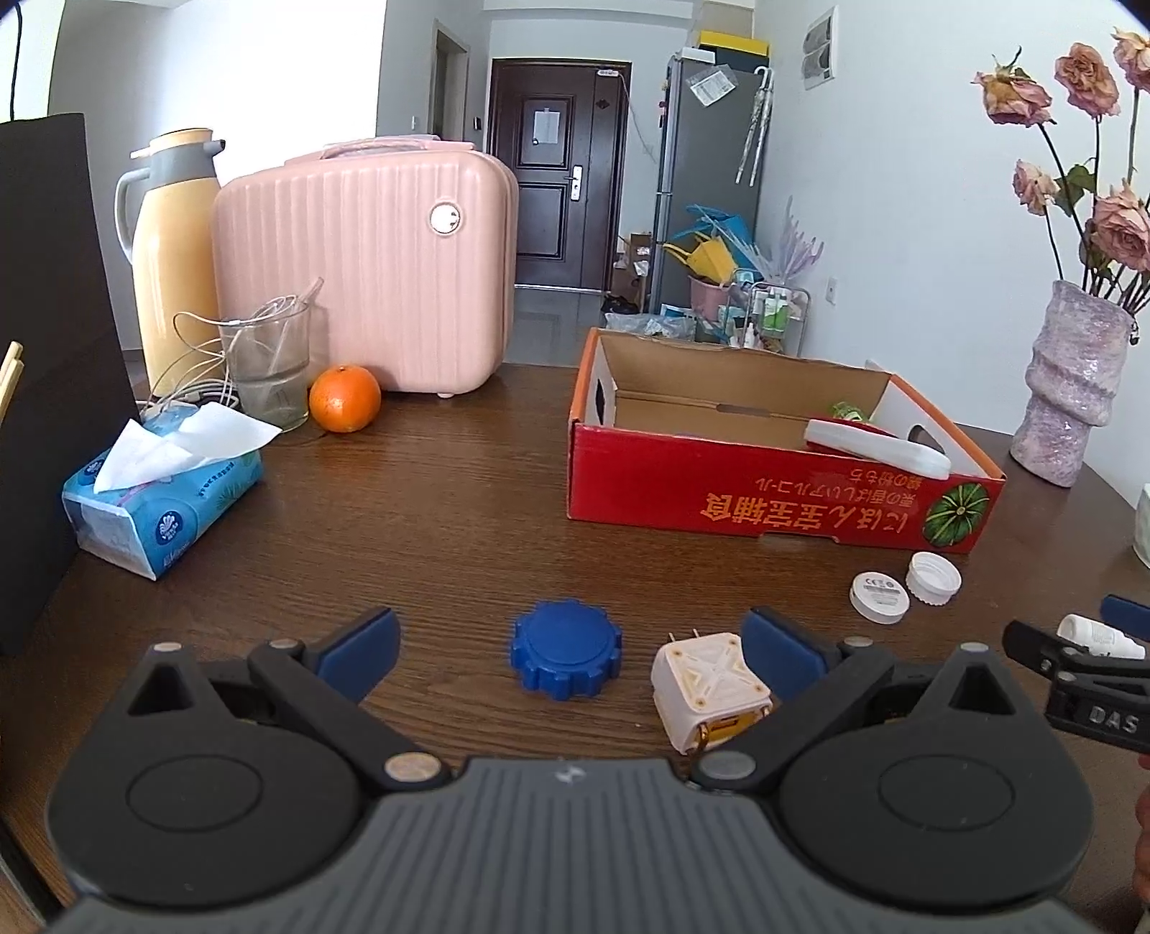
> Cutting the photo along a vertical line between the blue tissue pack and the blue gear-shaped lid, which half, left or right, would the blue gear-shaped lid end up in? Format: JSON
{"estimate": "right"}
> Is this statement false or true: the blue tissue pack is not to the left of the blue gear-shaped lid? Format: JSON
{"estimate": "false"}
